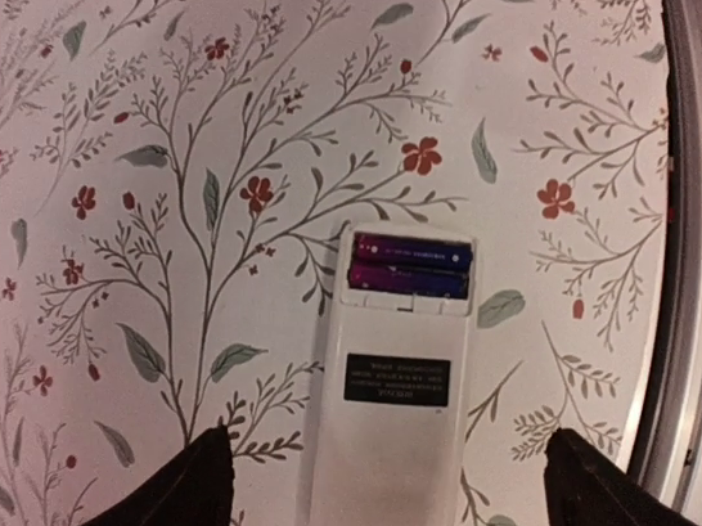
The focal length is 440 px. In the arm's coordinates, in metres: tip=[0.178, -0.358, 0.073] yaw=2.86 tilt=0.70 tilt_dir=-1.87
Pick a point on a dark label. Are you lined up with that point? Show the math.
Dark label: pixel (379, 380)
Going straight down, the gripper lands at: (387, 418)
Offset right in the image ≈ -0.003 m
Offset up in the image ≈ 0.015 m
Image right, in the arm's axes = (cos(yaw), sin(yaw)) = (cos(2.86), sin(2.86)) = (-0.961, 0.278)
Image up, in the arm's axes = (-sin(yaw), cos(yaw)) = (-0.278, -0.961)
Move = offset right * image right + offset up * image up = -0.003 * (-0.961, 0.278) + 0.015 * (-0.278, -0.961) = (-0.001, -0.015) m
Goal = tip + move = (0.178, -0.358) + (-0.001, -0.015) = (0.177, -0.373) m
Length of the move = sqrt((-0.001)^2 + (-0.015)^2) = 0.015 m
Lined up (within 0.02 m)? 0.015 < 0.02, so yes
